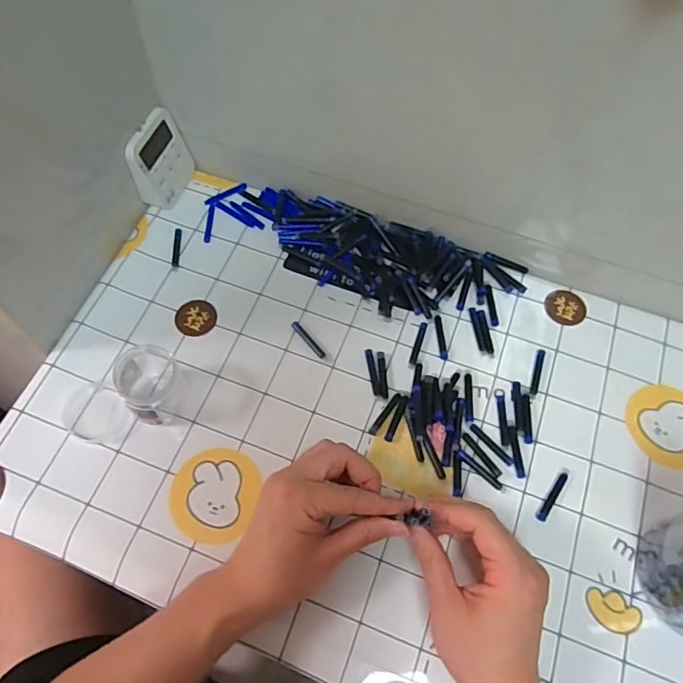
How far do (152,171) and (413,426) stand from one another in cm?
36.7

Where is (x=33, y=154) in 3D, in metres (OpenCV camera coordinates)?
(-0.263, -0.159, 0.463)

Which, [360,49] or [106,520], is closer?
[106,520]

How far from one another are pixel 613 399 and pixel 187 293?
1.382ft

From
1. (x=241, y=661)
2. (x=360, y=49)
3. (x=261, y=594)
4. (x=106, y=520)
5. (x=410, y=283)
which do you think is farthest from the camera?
(x=241, y=661)

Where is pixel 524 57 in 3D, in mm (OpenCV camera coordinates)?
(136, -212, 428)

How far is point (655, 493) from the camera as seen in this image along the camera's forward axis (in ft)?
1.59

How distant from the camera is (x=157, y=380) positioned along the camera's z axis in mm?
491

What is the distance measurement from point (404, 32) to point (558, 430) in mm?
365

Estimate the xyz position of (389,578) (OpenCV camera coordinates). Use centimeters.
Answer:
(3.7, 18.9, 43.1)

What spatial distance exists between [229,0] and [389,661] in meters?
0.56

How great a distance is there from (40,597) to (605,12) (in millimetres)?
689

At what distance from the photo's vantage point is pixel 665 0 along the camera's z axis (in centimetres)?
35.2

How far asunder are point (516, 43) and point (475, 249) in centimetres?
20.7

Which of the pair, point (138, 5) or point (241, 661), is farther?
point (241, 661)

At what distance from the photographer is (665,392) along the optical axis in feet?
1.74

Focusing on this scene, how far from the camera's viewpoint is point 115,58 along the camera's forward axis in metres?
0.50

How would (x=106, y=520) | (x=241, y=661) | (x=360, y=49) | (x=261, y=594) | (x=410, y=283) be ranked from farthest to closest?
(x=241, y=661) > (x=410, y=283) > (x=360, y=49) > (x=106, y=520) > (x=261, y=594)

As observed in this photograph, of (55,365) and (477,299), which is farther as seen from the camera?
(477,299)

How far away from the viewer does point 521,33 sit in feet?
1.37

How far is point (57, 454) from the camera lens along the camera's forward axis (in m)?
0.46

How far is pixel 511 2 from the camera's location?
40.7cm

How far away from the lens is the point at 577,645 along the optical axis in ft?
1.38
